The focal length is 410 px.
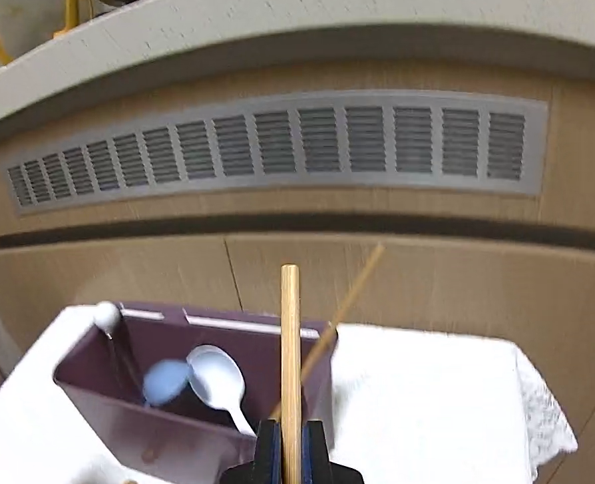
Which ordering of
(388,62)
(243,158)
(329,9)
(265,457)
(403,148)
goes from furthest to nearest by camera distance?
(243,158) → (403,148) → (388,62) → (329,9) → (265,457)

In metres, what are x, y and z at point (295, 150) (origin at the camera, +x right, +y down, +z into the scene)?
(-0.002, -0.078, 0.340)

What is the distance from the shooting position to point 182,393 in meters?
0.218

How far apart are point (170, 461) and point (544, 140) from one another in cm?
36.9

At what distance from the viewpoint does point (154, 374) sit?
0.233 m

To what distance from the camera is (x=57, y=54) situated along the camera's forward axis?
30.8 centimetres

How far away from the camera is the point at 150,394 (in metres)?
0.220

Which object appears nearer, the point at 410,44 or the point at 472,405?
the point at 410,44

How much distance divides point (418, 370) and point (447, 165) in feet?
0.590

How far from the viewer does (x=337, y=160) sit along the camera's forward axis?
0.336 m

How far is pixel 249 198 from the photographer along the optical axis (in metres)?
0.373

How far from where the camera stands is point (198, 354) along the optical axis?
25.3 centimetres

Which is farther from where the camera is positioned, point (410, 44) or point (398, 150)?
point (398, 150)

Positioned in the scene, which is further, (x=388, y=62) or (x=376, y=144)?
(x=376, y=144)

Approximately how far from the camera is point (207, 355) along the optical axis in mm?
253

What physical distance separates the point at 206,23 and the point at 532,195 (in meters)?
0.290

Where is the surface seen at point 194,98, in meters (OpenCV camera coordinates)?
(-0.087, -0.128, 0.337)

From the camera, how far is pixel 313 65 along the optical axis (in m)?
0.303

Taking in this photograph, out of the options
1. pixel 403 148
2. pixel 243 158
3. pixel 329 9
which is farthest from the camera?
pixel 243 158

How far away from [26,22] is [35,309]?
0.514 metres

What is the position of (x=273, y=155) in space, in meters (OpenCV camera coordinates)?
(-0.020, -0.075, 0.347)

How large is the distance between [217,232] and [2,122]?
311 millimetres

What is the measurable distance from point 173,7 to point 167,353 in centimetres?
27.2
